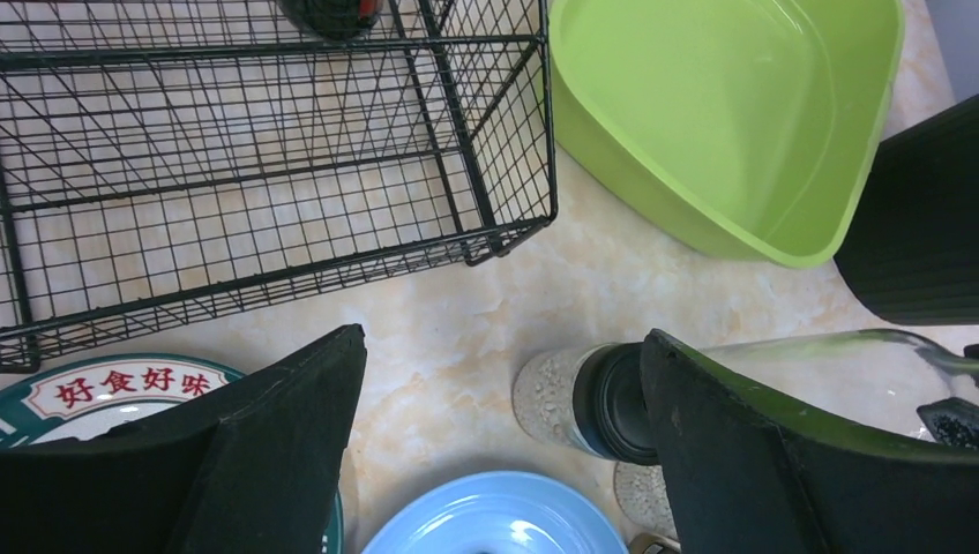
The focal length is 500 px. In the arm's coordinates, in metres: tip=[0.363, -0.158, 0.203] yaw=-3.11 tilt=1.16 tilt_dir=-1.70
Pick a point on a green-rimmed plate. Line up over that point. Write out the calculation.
Green-rimmed plate: at (106, 391)
Spot straight below the gripper: (398, 378)
Gap right in the image ≈ -0.150 m
Gap up in the image ≈ -0.011 m
Image right, in the arm's axes = (cos(yaw), sin(yaw)) = (cos(-3.11), sin(-3.11)) = (-1.000, -0.032)
Image up, in the arm's axes = (-sin(yaw), cos(yaw)) = (0.032, -1.000)
Move = gap right × image right + gap up × image up = -0.150 × (-1.000, -0.032) + (-0.011) × (0.032, -1.000) = (0.150, 0.016) m
Target = tip + move = (0.363, -0.158) + (0.150, 0.016) = (0.513, -0.142) m
Distance to move = √(0.150² + 0.016²) = 0.151 m
Lined up already (within 0.02 m)? 0.151 ≥ 0.02, so no
